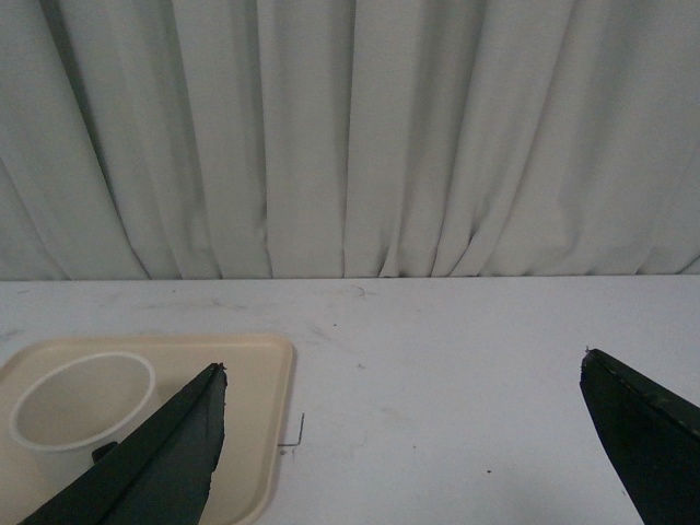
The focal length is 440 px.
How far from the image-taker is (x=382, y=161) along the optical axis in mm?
501

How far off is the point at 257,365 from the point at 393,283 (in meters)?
0.23

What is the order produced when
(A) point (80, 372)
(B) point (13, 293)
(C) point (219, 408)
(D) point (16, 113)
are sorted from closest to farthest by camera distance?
(C) point (219, 408) → (A) point (80, 372) → (D) point (16, 113) → (B) point (13, 293)

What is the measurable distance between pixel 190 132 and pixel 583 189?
0.48 metres

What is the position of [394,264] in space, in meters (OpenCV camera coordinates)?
(0.061, -0.005, 0.609)

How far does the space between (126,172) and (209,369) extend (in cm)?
51.3

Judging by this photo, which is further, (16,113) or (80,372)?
(16,113)

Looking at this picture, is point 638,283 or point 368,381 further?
point 638,283

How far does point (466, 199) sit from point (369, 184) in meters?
0.12

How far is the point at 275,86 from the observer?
0.46m

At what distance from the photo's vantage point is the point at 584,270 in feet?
2.08

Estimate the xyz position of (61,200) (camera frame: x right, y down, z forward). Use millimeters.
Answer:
(-361, -84, 540)

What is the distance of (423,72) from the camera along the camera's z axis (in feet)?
1.51

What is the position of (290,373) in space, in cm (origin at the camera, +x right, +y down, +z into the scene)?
(-6.5, 11.5, 47.2)

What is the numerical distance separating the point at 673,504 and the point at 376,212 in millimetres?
486

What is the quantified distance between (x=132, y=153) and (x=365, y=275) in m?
0.34

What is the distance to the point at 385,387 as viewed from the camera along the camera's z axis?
45.3cm

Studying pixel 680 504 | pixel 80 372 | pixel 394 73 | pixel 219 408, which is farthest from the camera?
pixel 394 73

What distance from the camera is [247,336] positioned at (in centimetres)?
50.7

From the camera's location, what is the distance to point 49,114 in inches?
18.82

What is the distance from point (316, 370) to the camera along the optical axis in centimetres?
47.6

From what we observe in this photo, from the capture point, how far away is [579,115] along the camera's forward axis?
493 mm

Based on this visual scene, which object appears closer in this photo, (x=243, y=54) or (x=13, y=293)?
(x=243, y=54)
